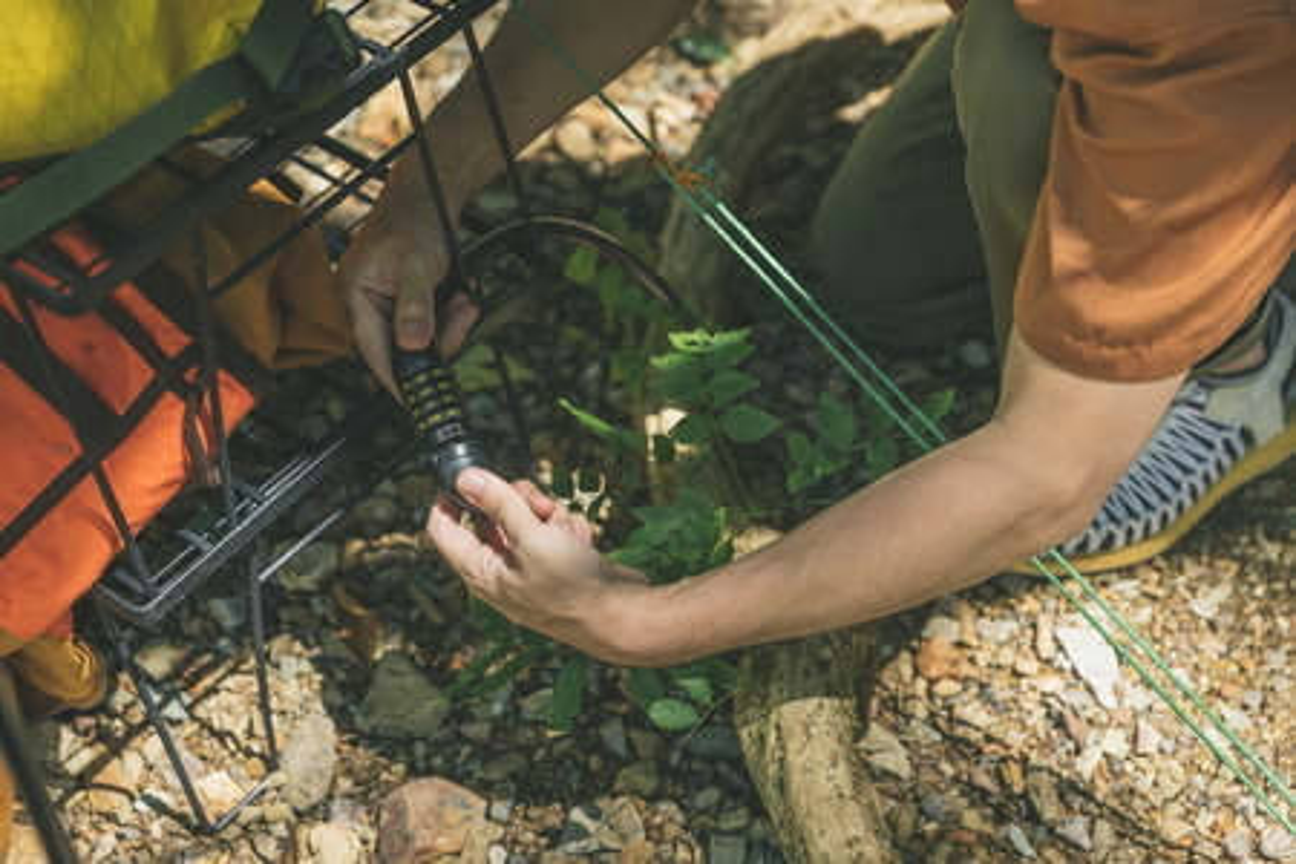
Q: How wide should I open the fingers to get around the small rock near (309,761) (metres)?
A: 0.03 metres
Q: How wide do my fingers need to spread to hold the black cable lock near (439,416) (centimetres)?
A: 3 centimetres
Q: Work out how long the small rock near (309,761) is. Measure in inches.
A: 2 inches
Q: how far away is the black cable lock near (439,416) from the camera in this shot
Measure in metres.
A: 1.02 metres
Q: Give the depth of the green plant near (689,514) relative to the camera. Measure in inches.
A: 41 inches
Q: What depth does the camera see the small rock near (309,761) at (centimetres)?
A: 115 centimetres
